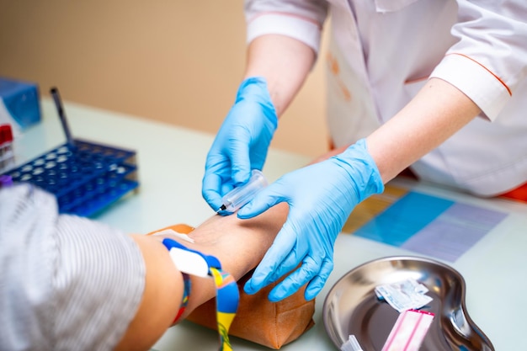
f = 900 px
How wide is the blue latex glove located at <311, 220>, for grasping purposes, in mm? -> 98 millimeters
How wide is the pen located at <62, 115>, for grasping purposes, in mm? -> 10 millimeters
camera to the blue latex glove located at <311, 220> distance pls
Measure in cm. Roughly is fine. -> 102 centimeters
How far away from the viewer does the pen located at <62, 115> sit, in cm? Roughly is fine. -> 136 centimeters
